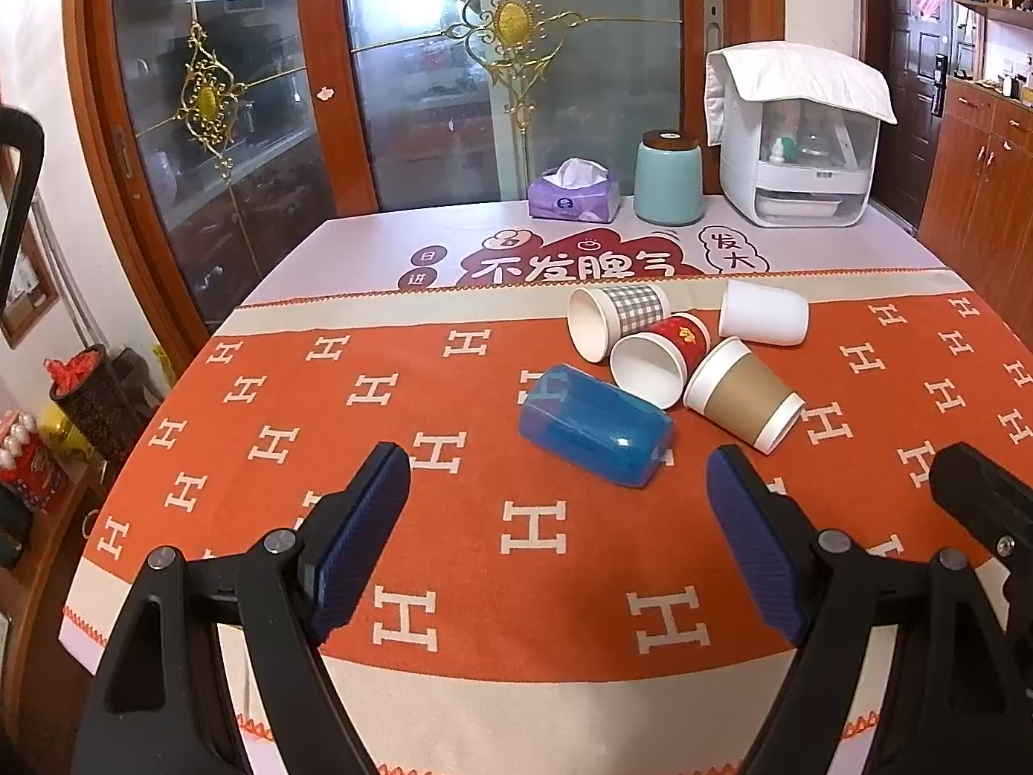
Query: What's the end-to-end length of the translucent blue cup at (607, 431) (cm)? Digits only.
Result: 11.4
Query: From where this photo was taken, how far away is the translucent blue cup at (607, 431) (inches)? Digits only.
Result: 13.0
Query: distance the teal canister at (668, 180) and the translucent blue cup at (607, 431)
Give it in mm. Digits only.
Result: 472
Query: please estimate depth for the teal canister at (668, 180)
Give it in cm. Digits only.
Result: 67.0
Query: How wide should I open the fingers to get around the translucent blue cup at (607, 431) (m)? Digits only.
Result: 0.067
